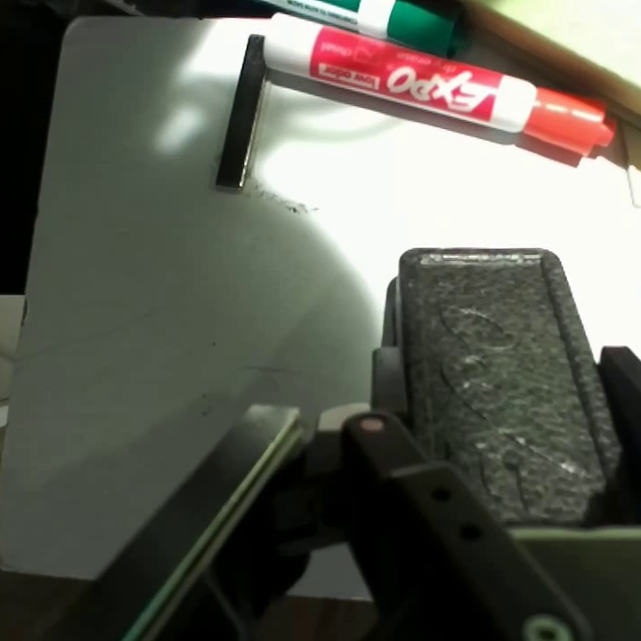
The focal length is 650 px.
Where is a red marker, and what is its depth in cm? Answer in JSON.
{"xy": [438, 85], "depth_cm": 21.6}
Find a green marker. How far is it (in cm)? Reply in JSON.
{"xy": [423, 26], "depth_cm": 21.4}
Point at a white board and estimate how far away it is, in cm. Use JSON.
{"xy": [135, 384], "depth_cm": 22.8}
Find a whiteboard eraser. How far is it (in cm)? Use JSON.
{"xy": [487, 321], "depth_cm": 16.7}
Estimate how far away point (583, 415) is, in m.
0.149
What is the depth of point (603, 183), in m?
0.222
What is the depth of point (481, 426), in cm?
14.5
